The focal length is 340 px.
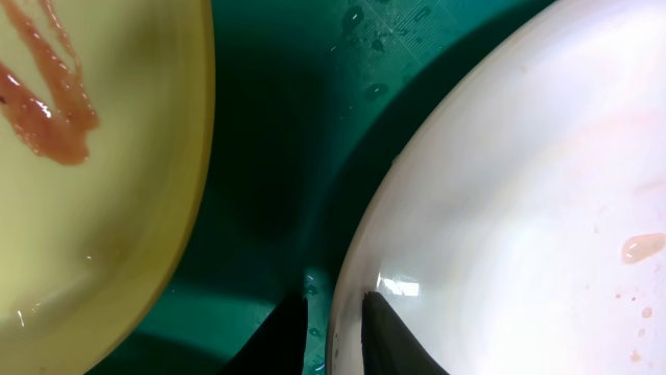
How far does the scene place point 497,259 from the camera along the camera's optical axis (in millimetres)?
103

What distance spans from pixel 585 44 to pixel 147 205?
0.12 meters

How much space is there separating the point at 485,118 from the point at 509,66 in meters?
0.01

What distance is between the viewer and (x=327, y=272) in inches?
3.86

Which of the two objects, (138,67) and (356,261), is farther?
(356,261)

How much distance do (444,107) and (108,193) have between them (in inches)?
3.32

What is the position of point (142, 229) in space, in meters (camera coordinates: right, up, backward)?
(-0.047, -0.010, -0.084)

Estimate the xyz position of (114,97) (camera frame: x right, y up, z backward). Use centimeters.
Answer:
(-4.7, 1.9, -7.2)

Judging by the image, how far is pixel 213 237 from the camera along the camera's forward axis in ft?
0.30

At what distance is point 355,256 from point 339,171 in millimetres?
24

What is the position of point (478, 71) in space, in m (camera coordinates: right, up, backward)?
(0.036, 0.029, -0.083)

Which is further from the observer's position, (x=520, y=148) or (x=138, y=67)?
(x=520, y=148)

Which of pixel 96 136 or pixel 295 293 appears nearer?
pixel 96 136

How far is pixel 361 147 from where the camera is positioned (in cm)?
8.7

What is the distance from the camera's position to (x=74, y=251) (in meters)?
0.08

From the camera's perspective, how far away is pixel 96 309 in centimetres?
8.6

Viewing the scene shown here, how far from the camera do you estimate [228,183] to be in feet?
0.28

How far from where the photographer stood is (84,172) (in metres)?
0.08

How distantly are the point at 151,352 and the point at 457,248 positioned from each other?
0.10 metres

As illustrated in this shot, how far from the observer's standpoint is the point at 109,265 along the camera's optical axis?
0.283 feet

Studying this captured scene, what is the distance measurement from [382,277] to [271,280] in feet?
0.10
